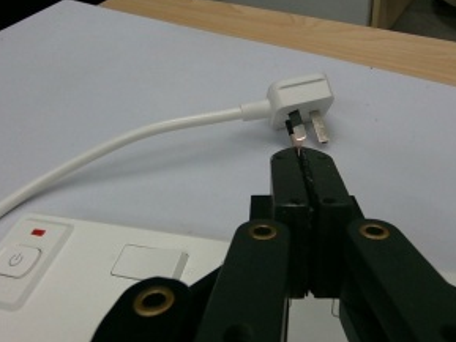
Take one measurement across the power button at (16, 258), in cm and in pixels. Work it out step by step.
Actual size ≈ 1.3 cm
Edges: (13, 275), (19, 245)
Size in the image = √((19 - 13)² + (275 - 245)²) = 31 px
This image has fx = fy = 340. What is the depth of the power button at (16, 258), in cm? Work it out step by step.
Distance = focal length · actual size / size in the image = 340 · 1.3 / 31 = 14.3 cm
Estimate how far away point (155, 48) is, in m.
0.314
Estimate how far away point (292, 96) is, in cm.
18.9
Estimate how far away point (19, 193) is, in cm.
19.5
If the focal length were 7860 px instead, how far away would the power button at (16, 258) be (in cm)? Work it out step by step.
Distance = focal length · actual size / size in the image = 7860 · 1.3 / 31 = 329.6 cm
